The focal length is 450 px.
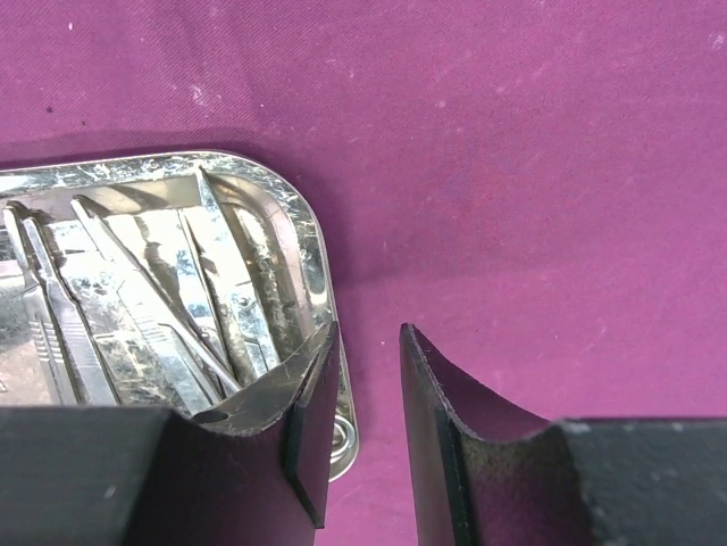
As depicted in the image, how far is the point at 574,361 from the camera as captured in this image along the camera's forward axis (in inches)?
7.48

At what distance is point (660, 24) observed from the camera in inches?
4.91

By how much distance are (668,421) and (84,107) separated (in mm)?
157

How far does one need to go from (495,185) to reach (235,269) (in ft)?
0.308

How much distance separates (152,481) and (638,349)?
20.3cm

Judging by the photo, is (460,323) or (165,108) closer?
(165,108)

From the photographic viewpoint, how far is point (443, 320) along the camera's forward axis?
0.176m

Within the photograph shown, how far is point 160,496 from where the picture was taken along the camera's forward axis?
1.32 inches

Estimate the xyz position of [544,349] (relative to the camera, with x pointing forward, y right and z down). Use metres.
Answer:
(0.186, 0.072, 0.029)

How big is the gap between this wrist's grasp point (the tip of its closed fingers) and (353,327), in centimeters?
2.8

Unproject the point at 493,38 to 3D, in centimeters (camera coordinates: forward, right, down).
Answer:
(12.5, 3.4, -6.8)

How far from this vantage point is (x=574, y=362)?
0.625ft

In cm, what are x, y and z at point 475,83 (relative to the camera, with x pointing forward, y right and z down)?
(13.1, 3.0, -5.8)

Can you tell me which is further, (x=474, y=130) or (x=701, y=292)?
(x=701, y=292)

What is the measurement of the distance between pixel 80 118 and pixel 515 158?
13.4 centimetres

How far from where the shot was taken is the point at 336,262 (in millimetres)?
161

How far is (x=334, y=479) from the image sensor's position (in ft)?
0.727

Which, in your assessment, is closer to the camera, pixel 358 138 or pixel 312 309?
pixel 358 138

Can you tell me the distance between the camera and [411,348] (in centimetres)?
11.7

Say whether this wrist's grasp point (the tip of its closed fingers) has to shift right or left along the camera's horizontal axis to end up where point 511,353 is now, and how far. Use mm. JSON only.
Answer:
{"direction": "right", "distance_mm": 60}

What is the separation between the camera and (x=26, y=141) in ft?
0.442

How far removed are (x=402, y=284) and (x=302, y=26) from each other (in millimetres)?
90

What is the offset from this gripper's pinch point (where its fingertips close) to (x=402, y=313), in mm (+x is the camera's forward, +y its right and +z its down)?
(24, 13, -5)

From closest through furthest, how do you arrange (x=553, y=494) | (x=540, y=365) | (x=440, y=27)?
(x=553, y=494)
(x=440, y=27)
(x=540, y=365)

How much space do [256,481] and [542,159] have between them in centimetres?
13.0

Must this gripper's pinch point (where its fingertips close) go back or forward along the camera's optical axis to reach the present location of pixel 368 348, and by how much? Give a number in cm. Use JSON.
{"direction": "forward", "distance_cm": 3.3}

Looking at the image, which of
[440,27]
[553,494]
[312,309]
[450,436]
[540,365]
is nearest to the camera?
[553,494]
